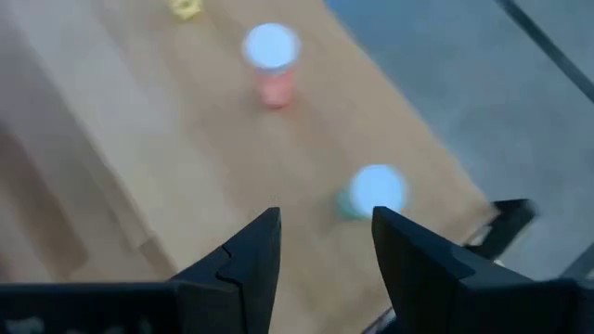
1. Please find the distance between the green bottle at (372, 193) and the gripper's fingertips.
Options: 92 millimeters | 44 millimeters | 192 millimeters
44 millimeters
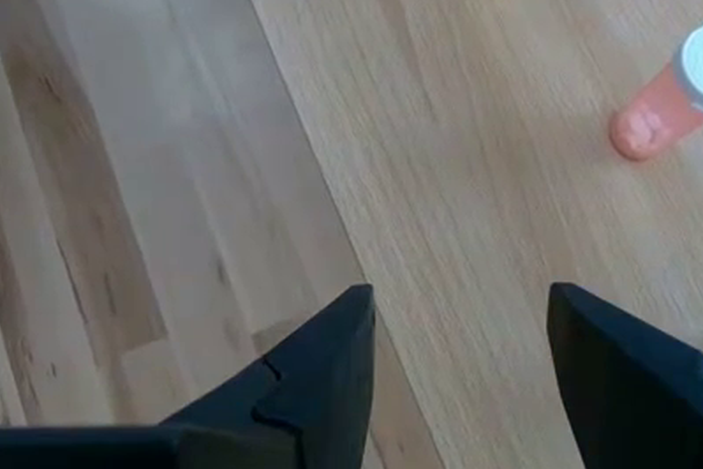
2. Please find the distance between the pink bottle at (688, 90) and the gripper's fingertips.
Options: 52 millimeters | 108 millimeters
108 millimeters
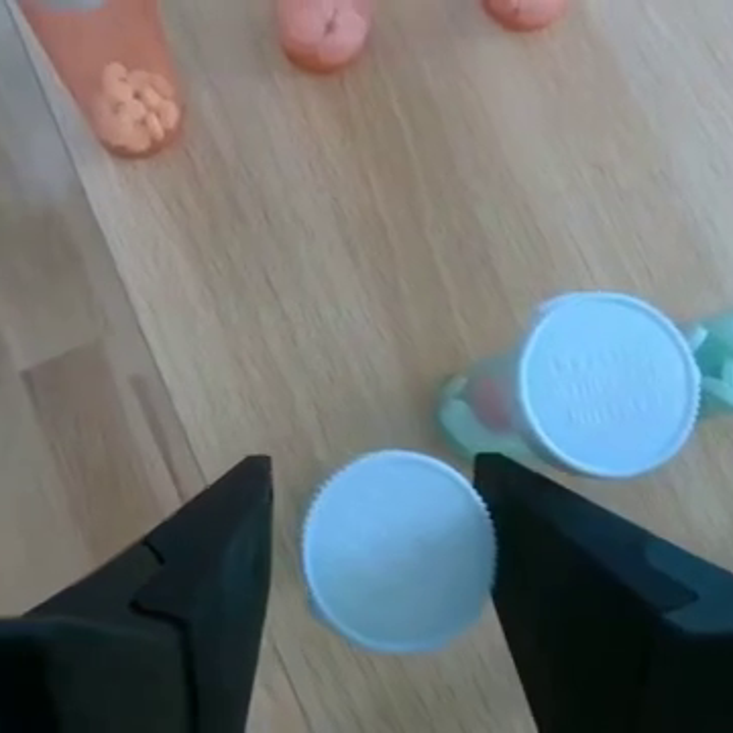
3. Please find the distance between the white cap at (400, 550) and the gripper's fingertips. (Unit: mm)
23 millimeters
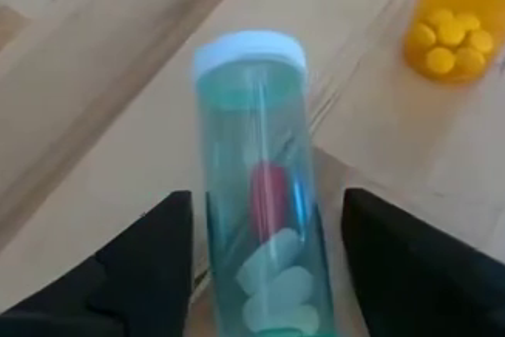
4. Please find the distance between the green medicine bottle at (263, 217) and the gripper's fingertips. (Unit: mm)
15 millimeters
